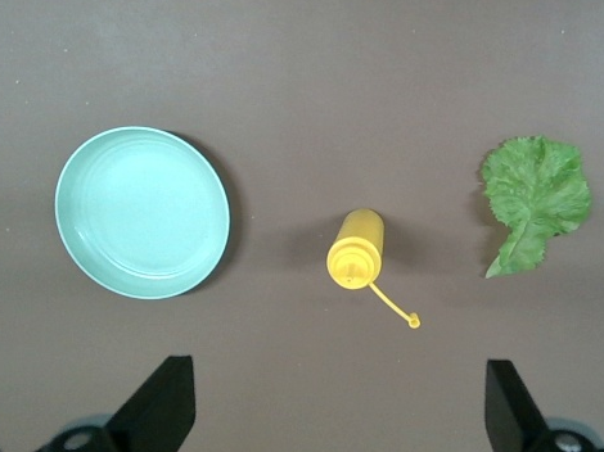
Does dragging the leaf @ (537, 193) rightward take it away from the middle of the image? yes
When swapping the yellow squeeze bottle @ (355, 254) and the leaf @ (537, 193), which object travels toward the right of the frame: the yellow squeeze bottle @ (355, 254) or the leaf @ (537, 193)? the yellow squeeze bottle
